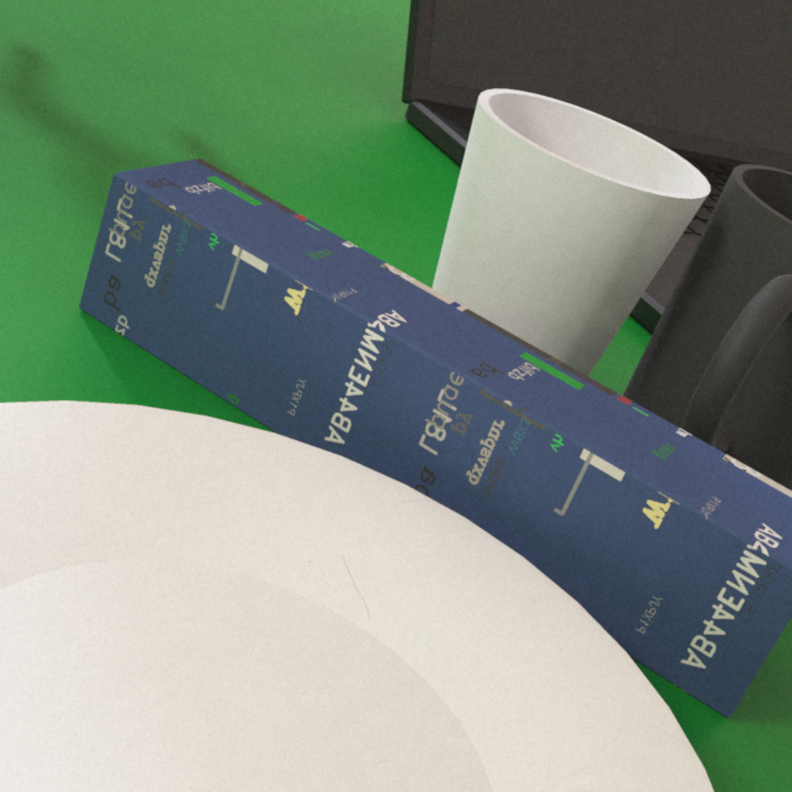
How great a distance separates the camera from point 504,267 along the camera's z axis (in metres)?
0.374

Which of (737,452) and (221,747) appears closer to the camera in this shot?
(221,747)

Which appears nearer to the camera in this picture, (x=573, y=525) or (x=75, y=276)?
(x=573, y=525)

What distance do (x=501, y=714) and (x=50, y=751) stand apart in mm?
92

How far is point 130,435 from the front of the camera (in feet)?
0.969

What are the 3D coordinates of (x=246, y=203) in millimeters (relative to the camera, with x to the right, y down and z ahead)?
(-41, -53, 363)

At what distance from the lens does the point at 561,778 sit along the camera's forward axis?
0.832 ft

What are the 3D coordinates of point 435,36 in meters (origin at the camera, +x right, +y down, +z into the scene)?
(0.020, -0.178, 0.649)

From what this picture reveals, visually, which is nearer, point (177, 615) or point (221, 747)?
point (221, 747)

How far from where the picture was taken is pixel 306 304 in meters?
0.331

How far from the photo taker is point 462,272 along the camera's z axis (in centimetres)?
38.6

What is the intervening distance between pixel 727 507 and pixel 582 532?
0.111ft

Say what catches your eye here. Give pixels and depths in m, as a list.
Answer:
- cup [561, 222]: 0.361 m
- mug [705, 316]: 0.388 m

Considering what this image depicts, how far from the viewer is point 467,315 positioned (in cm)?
34.8

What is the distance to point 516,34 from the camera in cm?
67.7

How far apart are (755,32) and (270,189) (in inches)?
15.71

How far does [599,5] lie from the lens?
706 mm

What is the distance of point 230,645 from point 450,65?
0.453m
